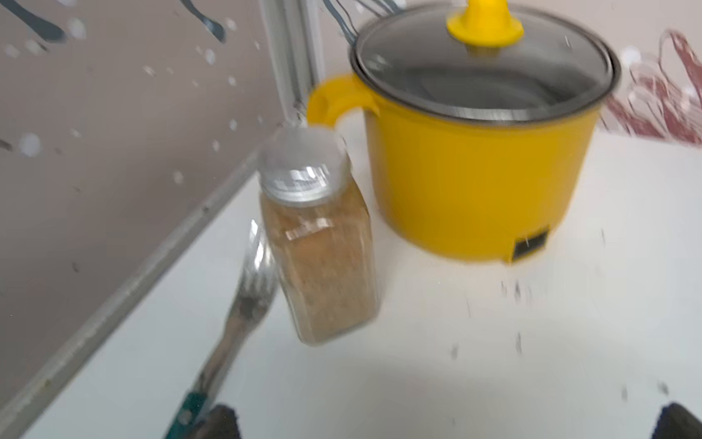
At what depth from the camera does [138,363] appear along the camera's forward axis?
277mm

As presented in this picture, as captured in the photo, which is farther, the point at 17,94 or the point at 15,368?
the point at 15,368

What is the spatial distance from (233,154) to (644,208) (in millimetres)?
391

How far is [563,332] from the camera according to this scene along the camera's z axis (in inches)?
9.78

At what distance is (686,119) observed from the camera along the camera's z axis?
37.1cm

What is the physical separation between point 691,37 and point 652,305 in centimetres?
25.9

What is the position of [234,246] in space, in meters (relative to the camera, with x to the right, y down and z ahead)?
(-0.078, 0.016, 0.331)

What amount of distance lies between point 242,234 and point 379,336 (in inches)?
5.22

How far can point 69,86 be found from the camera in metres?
0.311

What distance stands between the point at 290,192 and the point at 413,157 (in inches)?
3.13

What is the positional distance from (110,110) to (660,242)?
415mm

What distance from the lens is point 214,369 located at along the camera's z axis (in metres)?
0.266

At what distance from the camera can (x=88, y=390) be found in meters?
0.271

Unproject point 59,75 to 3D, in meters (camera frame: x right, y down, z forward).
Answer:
(-0.176, -0.086, 0.304)

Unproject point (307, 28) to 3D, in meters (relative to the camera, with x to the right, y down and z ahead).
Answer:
(-0.045, -0.200, 0.478)

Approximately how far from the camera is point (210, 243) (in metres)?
0.336

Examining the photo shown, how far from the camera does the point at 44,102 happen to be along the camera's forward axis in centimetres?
30.1

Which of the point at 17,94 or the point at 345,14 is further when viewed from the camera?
the point at 345,14

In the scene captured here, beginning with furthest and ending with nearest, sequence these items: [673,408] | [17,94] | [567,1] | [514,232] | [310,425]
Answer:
[567,1] → [17,94] → [514,232] → [310,425] → [673,408]

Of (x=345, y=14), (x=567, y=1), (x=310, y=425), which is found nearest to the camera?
(x=310, y=425)

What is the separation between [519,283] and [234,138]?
0.315 m

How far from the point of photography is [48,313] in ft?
1.097

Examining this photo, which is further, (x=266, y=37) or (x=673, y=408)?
(x=266, y=37)
